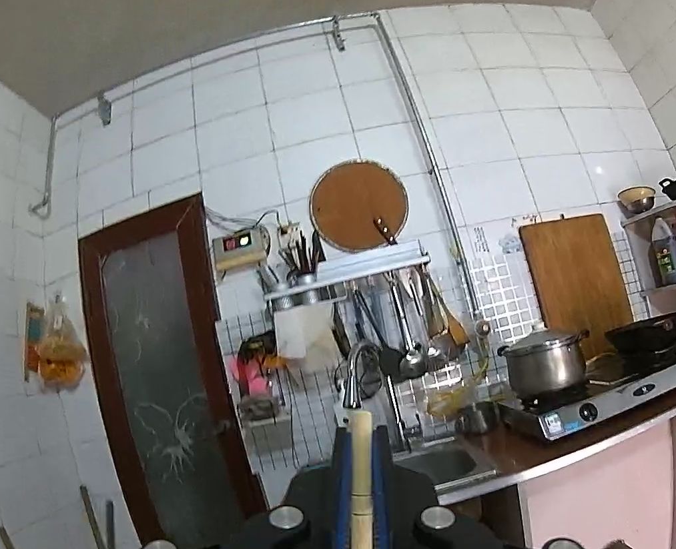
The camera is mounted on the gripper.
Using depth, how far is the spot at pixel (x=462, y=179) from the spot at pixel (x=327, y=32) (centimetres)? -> 99 cm
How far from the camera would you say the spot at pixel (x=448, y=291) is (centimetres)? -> 147 cm
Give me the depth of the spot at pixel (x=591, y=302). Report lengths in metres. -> 1.42 m
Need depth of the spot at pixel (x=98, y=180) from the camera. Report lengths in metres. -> 1.69 m
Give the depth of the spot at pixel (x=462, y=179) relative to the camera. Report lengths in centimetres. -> 157 cm
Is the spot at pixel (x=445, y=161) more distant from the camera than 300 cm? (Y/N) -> N
